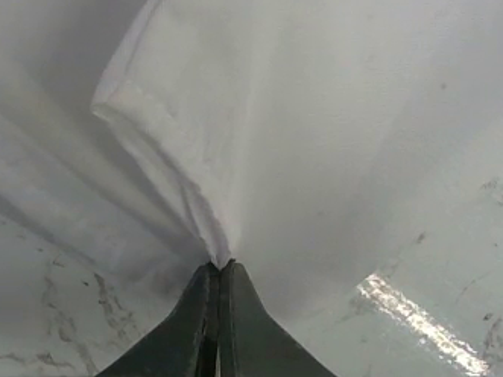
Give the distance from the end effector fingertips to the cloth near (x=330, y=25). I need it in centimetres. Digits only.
6.5
